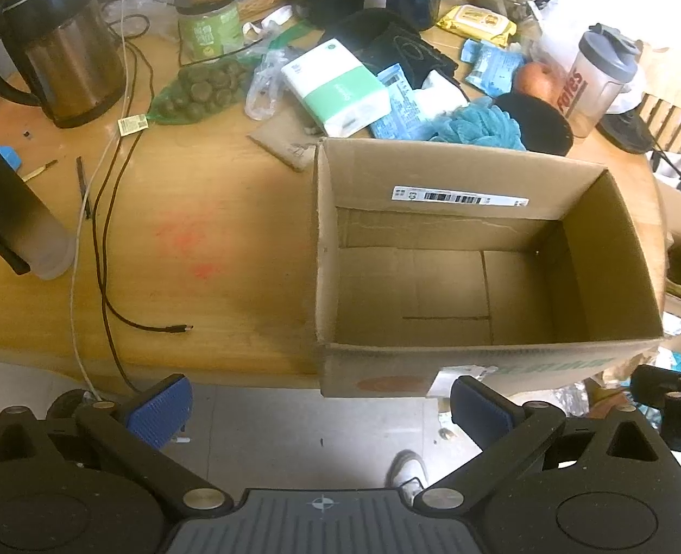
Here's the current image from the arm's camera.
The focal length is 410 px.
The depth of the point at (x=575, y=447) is 83 mm.
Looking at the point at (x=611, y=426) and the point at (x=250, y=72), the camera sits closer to the point at (x=611, y=426).
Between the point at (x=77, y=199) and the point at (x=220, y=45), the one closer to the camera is the point at (x=77, y=199).
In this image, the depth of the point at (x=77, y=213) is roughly 458 mm.
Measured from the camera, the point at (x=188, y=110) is 504 mm away.
